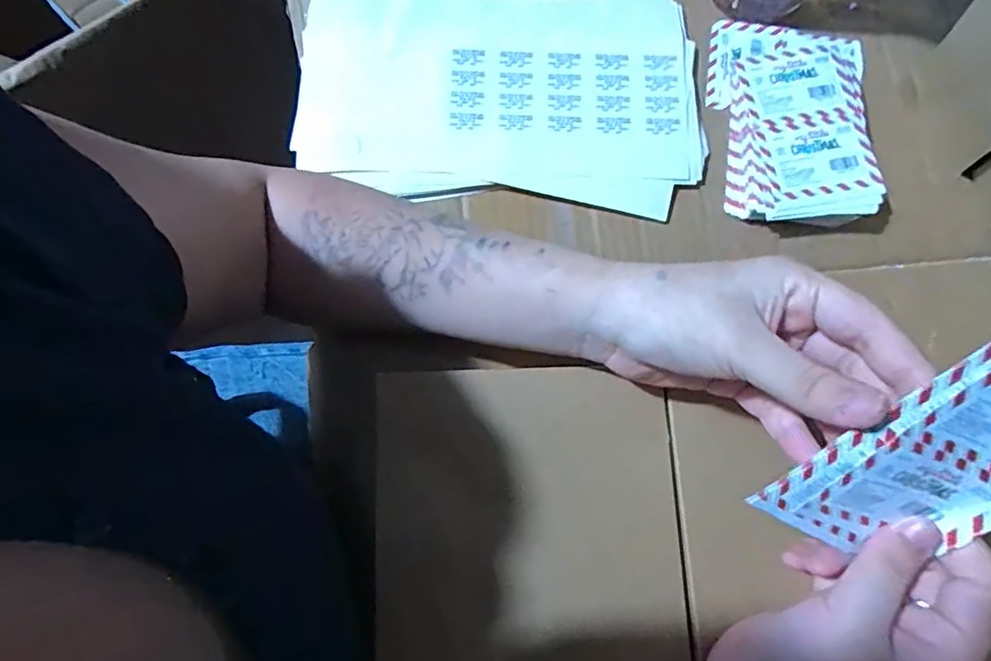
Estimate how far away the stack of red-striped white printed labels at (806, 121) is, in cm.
37.5
